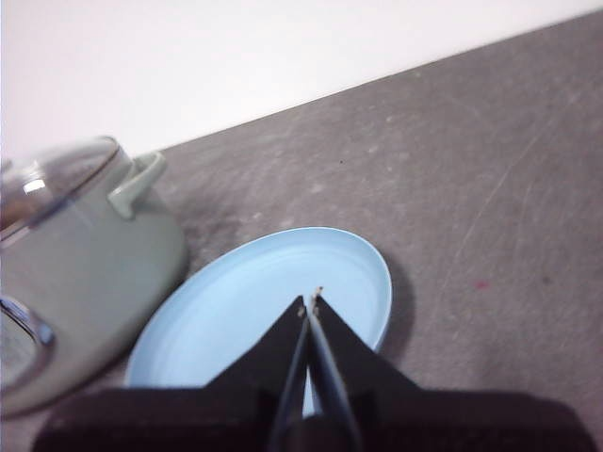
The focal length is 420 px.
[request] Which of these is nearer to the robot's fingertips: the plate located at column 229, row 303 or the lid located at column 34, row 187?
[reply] The plate, it's closer.
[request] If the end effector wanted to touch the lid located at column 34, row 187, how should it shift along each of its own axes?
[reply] It's 28.6 cm left, 5.3 cm down and 31.6 cm forward in the gripper's frame.
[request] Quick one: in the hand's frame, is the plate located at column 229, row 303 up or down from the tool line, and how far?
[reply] You'd move 11.9 cm down.
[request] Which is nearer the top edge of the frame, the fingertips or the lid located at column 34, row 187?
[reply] The lid located at column 34, row 187 is nearer the top of the frame than the fingertips.
